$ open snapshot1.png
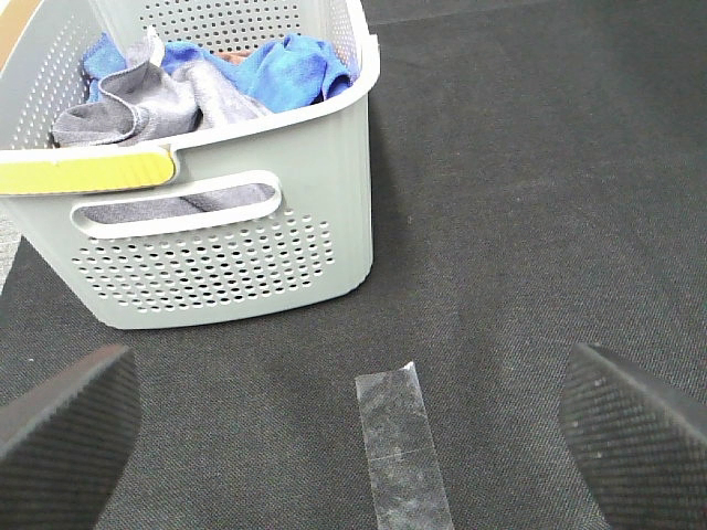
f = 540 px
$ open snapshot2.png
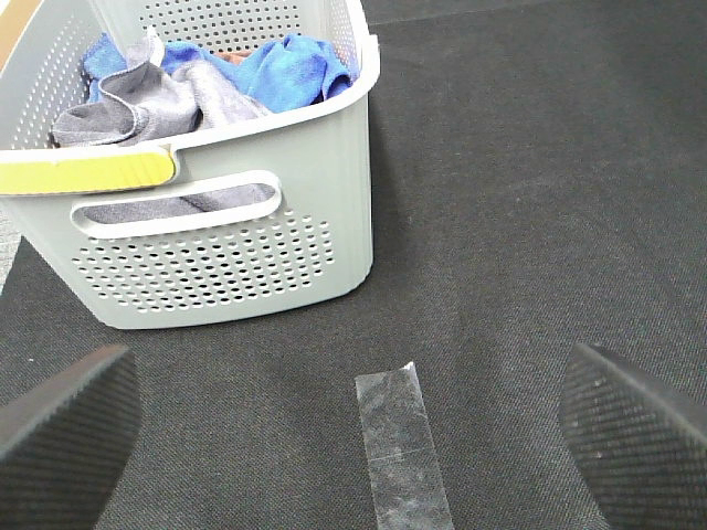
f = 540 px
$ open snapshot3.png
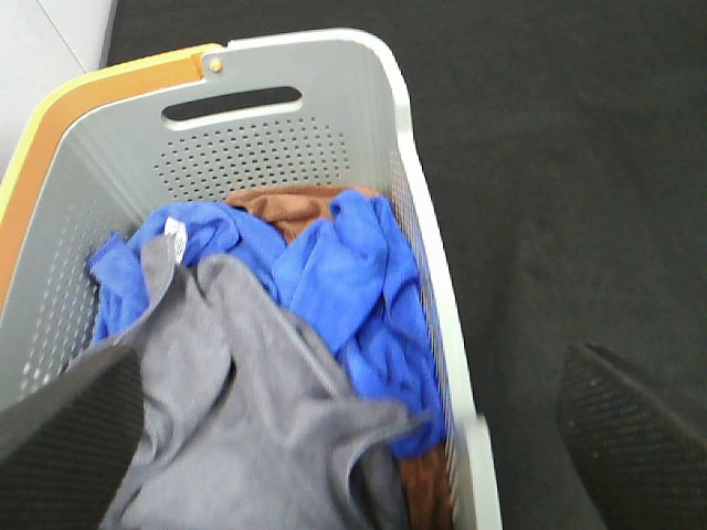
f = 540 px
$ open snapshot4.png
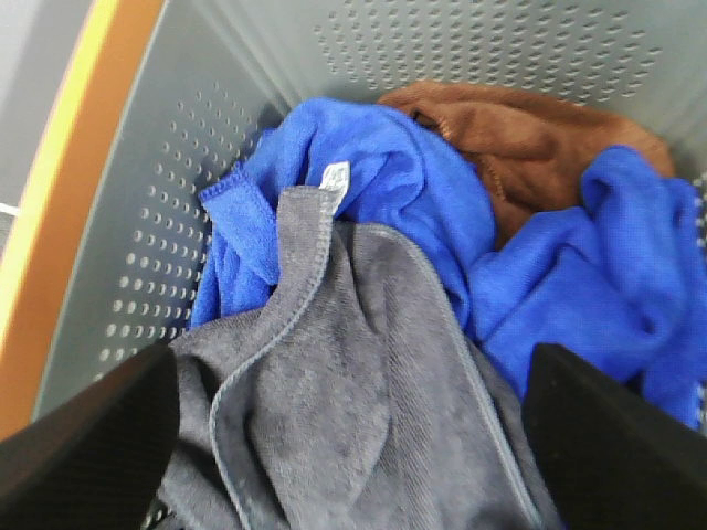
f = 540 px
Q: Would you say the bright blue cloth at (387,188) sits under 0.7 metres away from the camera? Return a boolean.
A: True
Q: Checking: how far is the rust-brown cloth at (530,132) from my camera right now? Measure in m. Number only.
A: 0.312
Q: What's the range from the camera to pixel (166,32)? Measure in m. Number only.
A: 0.227
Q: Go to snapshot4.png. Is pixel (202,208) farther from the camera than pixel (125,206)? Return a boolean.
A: True
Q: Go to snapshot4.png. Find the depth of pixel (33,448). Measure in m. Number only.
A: 0.077
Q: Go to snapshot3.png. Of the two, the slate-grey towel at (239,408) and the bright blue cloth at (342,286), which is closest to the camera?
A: slate-grey towel
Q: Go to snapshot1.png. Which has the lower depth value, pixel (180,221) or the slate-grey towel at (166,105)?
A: pixel (180,221)
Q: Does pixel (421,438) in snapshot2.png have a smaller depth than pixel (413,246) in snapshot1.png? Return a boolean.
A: True
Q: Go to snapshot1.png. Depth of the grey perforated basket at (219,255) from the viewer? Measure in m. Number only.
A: 0.361
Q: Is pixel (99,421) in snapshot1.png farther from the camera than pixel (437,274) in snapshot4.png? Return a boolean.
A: False
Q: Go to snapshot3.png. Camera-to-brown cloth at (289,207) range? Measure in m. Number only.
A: 0.505
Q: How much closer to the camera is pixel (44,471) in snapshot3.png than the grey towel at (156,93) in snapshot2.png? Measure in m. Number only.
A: 0.395
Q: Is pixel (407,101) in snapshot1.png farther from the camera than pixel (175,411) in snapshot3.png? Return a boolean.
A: True
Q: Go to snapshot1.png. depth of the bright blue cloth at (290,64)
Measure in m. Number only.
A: 0.507
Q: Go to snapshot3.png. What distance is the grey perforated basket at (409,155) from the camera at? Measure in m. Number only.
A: 0.373
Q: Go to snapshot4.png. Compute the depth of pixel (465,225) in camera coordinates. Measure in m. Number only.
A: 0.275
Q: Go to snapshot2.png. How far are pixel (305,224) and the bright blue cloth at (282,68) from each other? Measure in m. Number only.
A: 0.215
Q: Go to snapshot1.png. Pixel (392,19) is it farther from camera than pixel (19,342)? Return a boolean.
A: True
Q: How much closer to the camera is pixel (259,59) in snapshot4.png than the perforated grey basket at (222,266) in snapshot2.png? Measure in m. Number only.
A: 0.076
